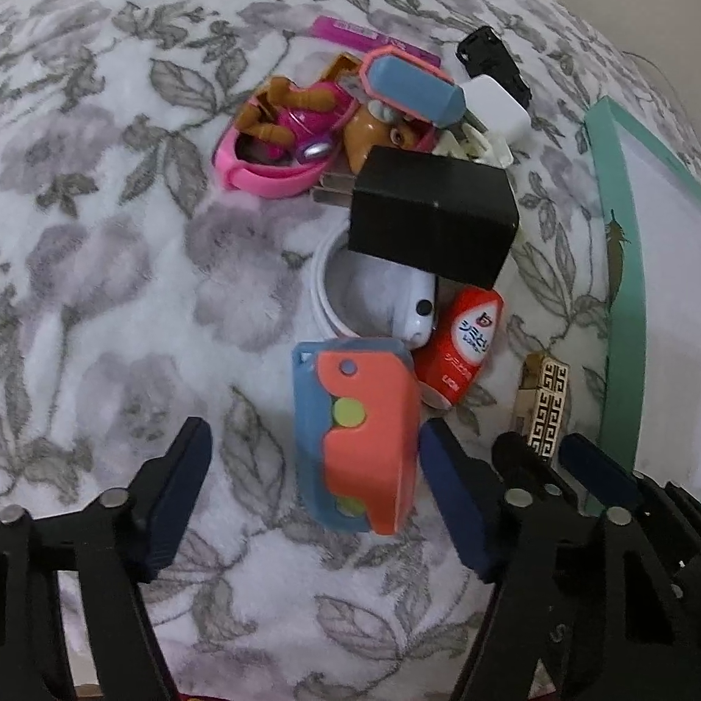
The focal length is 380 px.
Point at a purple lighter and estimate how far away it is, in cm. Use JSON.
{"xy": [345, 33], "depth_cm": 16.8}
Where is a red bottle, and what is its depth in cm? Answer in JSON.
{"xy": [451, 361], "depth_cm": 13.3}
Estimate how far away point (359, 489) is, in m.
0.12
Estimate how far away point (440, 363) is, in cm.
13.3
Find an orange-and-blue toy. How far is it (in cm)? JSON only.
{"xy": [356, 391], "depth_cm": 11.0}
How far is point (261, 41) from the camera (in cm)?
16.9
